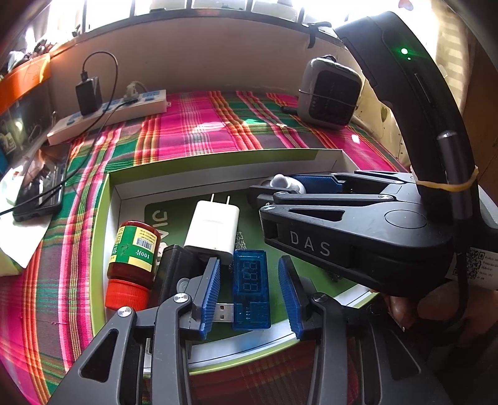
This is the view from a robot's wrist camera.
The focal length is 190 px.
<question>the blue USB meter located at (251, 293) how wide
A. 1 centimeter
B. 2 centimeters</question>
<answer>B</answer>
<question>What's the depth of the green box located at (103, 199) in this frame?
A. 11 centimeters
B. 8 centimeters</question>
<answer>A</answer>
<question>distance camera the blue USB meter located at (251, 293)
A. 18 centimeters
B. 11 centimeters
C. 6 centimeters
D. 4 centimeters</question>
<answer>B</answer>
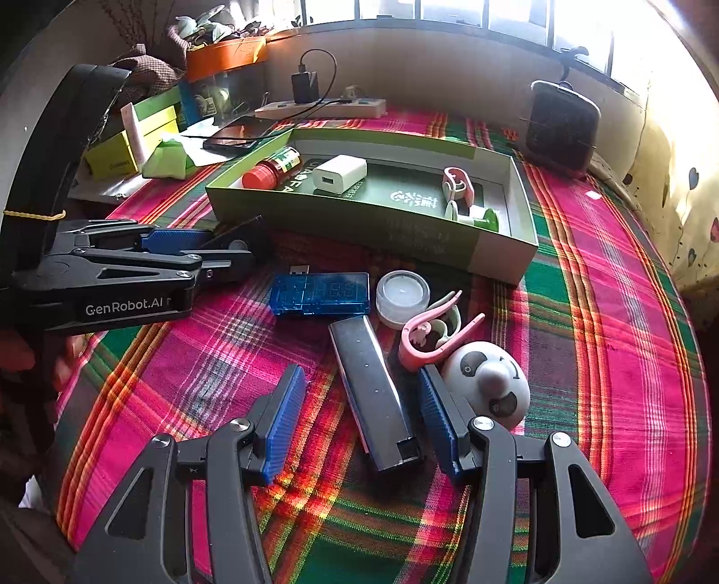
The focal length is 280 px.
<question>the dark bar located at (373, 391) how wide
A. 2 centimeters
B. 4 centimeters</question>
<answer>A</answer>
<question>What's the depth of the dark bar located at (373, 391) in this frame?
A. 11 centimeters
B. 105 centimeters
C. 49 centimeters
D. 23 centimeters</question>
<answer>A</answer>
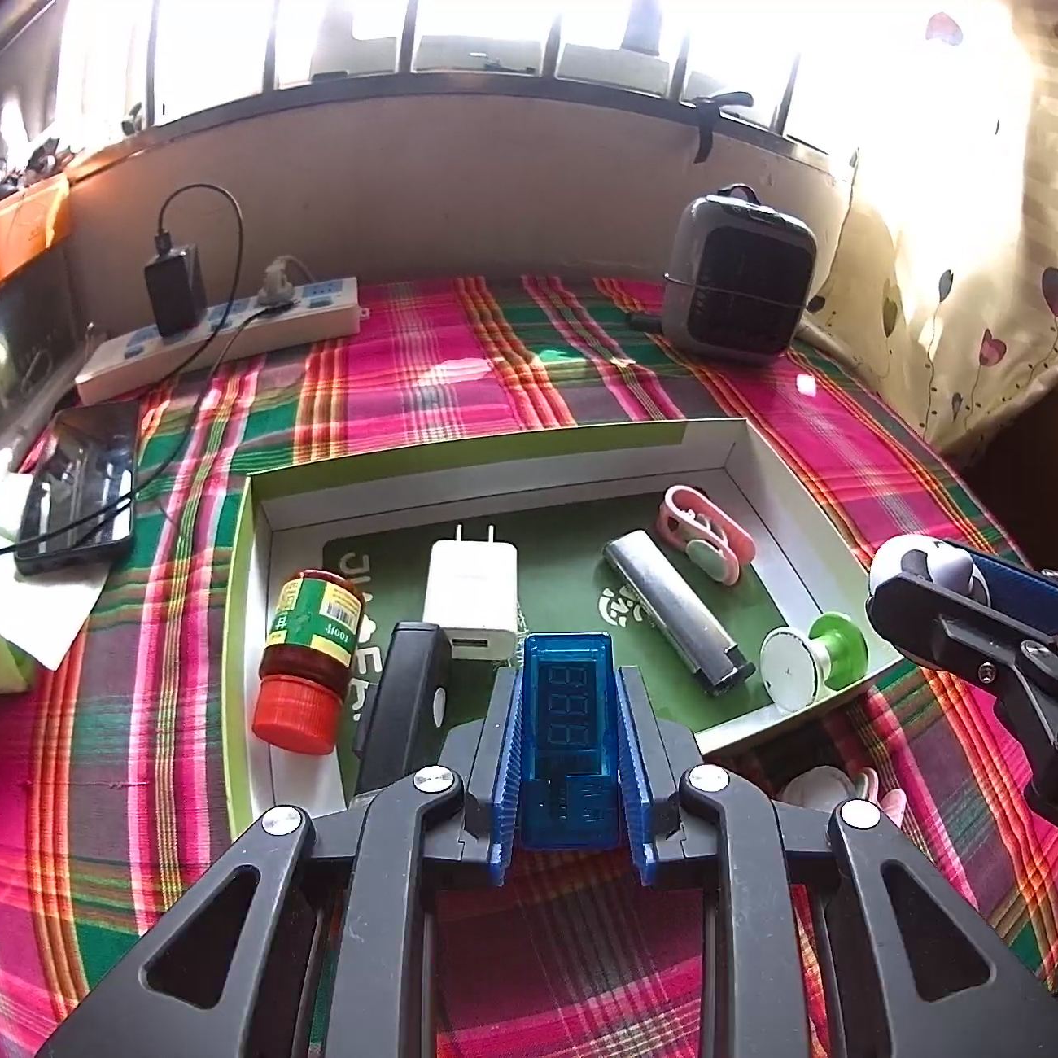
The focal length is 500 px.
<question>What's the depth of the silver bar located at (675, 607) in this frame?
A. 30 centimeters
B. 19 centimeters</question>
<answer>B</answer>
